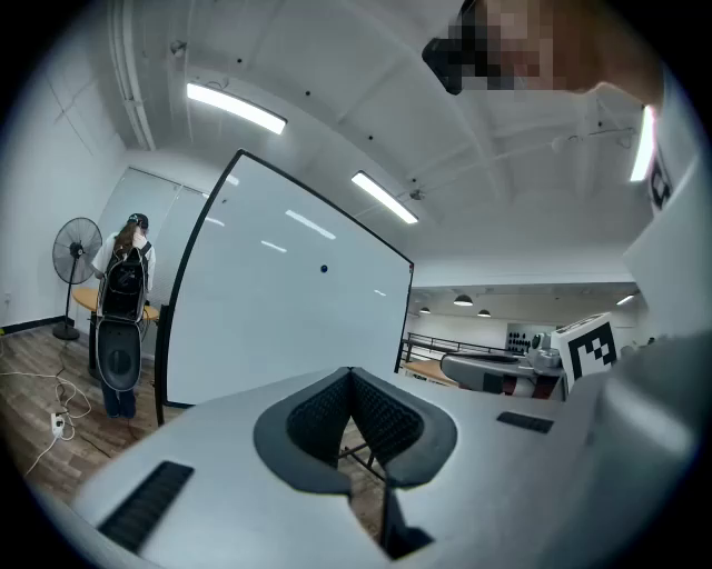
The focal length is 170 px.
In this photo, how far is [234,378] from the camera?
0.433 m

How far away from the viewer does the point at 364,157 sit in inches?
83.62

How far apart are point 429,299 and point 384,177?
5.361 meters

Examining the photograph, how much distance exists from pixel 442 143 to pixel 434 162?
35.0 centimetres

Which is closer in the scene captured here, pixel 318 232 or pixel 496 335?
pixel 318 232

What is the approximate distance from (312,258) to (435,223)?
3.649 m

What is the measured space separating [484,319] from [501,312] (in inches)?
32.42

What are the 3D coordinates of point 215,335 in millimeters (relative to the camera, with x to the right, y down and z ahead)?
(-419, 149, 406)

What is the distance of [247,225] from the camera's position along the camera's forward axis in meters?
0.472

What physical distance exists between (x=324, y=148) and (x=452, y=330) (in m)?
7.849

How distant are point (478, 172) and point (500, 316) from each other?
6.916 metres

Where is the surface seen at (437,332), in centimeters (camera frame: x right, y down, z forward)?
(367.4, 211.9, 689.0)

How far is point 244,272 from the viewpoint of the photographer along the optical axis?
47.3cm

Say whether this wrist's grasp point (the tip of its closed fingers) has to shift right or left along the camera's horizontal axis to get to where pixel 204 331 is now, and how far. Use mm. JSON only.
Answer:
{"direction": "left", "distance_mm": 451}

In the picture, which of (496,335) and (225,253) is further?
(496,335)

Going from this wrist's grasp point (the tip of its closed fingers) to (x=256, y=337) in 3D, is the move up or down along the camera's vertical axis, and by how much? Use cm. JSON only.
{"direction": "down", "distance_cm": 11.8}

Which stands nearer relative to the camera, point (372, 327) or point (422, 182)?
point (372, 327)

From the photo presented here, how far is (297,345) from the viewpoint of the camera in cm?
59.3

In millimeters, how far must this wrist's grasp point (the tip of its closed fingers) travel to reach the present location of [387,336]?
918

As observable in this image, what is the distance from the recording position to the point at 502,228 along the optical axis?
2.508 m

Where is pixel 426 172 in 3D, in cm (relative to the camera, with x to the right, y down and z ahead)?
(119.4, -189.2, 237.5)

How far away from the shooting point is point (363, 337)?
2.728 feet

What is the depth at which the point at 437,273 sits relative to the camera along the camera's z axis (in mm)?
3449

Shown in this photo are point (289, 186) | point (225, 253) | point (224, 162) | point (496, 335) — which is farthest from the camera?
point (496, 335)

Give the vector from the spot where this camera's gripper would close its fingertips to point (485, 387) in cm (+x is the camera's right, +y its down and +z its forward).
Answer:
(12.1, 4.8, 1.6)

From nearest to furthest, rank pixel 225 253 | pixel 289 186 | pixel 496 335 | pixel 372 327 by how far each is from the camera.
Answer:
pixel 225 253 → pixel 289 186 → pixel 372 327 → pixel 496 335

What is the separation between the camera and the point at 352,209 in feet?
11.098
